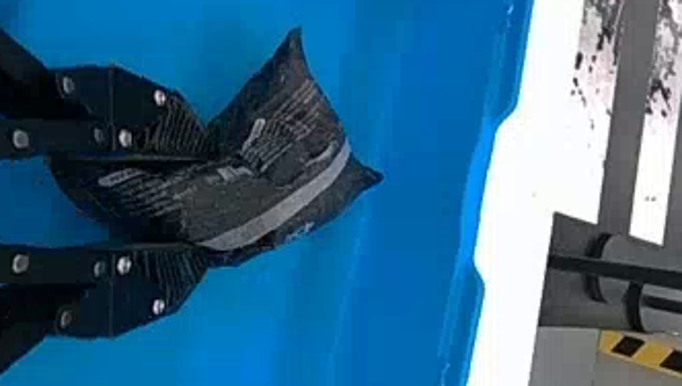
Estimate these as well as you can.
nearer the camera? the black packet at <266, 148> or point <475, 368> The black packet at <266, 148>
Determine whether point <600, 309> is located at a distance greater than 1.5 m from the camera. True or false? True
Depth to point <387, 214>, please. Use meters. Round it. 0.25 m
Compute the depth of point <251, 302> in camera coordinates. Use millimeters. 229 mm
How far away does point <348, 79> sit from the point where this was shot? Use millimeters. 257 mm
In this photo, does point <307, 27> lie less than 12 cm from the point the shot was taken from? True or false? False
